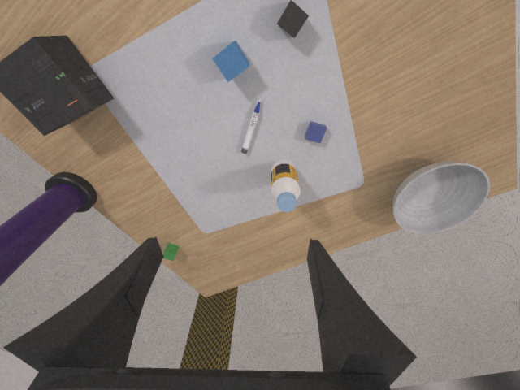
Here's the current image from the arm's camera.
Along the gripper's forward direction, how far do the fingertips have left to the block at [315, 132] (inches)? Estimated 12.3 in.
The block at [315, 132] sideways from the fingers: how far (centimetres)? Approximately 9.8 cm right.
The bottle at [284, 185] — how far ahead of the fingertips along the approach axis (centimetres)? Roughly 24.4 cm.
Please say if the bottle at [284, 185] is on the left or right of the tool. Hmm, right.
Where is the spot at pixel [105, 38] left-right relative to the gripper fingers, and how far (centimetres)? Something like 21.8 cm left.
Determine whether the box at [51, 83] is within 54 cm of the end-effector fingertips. yes
